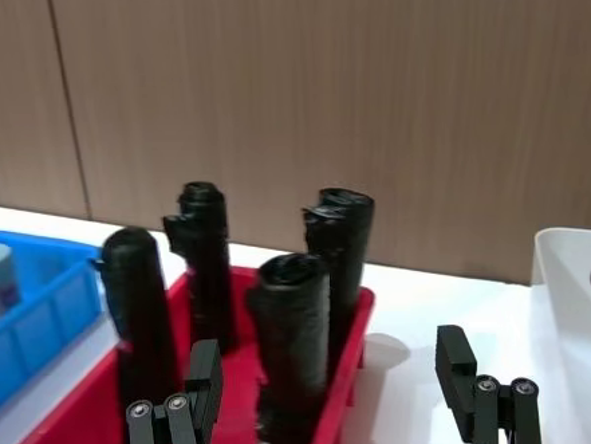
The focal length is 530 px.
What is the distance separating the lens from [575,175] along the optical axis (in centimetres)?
51.5

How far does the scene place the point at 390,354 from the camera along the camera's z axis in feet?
1.627

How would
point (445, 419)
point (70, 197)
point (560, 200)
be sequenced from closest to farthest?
point (445, 419) → point (560, 200) → point (70, 197)

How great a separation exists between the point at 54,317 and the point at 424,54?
1.412 ft

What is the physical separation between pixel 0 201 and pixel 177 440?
79.9 cm

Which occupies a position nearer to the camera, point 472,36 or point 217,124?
point 472,36

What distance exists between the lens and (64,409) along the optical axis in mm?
349

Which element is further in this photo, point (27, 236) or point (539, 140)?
point (27, 236)

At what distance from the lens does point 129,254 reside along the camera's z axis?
0.343 m

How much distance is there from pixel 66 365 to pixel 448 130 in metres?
0.432

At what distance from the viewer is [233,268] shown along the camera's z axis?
1.643ft

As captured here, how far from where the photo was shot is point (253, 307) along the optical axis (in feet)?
1.029

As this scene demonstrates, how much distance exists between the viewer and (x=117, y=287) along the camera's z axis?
1.139 feet

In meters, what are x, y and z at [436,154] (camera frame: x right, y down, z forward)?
(0.151, -0.072, 0.557)

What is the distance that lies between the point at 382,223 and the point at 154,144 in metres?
0.304

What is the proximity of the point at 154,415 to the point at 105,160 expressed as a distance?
627mm

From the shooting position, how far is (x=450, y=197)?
57.2cm

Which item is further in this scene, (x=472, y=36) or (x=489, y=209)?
(x=489, y=209)

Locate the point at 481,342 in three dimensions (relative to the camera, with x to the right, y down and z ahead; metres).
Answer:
(0.177, 0.114, 0.503)

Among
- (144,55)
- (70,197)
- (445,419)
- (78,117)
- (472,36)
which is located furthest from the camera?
(70,197)

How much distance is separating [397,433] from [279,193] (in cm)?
31.9

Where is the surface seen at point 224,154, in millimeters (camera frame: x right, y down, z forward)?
(-87, -83, 648)

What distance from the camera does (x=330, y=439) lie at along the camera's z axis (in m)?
0.324
